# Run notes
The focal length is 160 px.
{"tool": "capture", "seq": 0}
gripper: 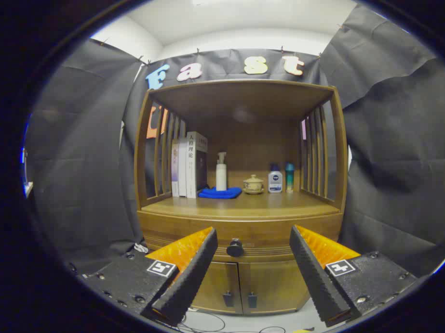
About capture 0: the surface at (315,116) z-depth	43.5 cm
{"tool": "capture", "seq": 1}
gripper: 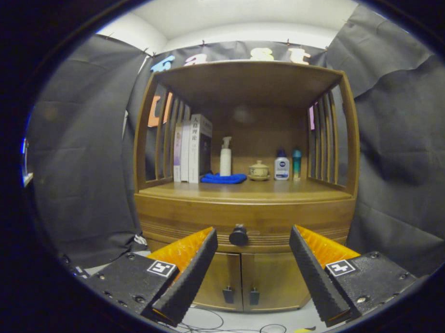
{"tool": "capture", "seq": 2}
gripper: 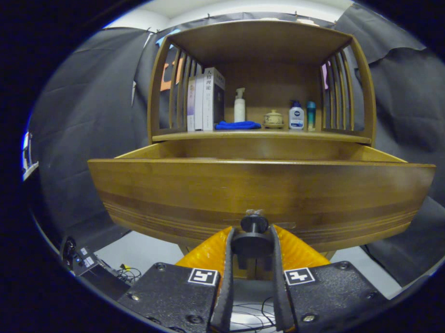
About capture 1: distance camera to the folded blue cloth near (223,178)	51.8 cm
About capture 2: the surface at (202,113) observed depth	49.8 cm
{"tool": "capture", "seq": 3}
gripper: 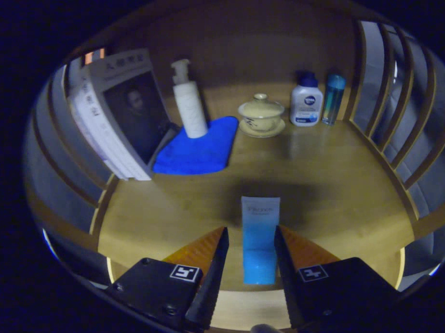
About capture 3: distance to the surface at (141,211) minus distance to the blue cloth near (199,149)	-5.1 cm
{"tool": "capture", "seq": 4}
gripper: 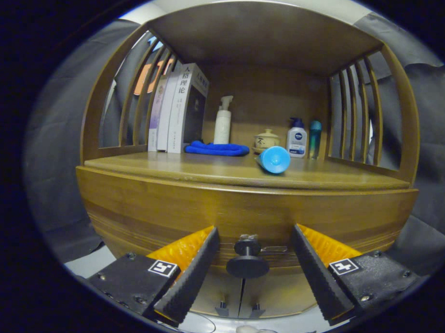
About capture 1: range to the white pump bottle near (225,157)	61.3 cm
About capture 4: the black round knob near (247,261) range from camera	9.5 cm
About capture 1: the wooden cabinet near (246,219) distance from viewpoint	29.1 cm
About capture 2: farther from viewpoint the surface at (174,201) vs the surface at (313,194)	the surface at (174,201)
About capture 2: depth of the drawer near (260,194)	13.6 cm
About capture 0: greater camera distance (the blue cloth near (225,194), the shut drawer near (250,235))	the blue cloth
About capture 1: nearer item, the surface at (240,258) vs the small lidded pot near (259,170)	the surface at (240,258)
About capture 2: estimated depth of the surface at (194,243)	17.2 cm
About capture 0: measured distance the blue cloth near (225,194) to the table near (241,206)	12.3 cm
